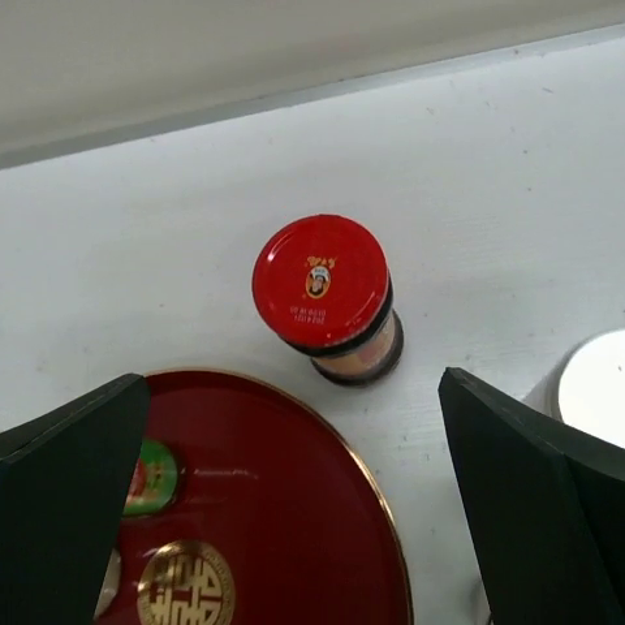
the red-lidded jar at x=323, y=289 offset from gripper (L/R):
right: 0.5 inches
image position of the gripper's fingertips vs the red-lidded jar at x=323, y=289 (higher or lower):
lower
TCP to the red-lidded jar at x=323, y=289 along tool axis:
3.3 inches
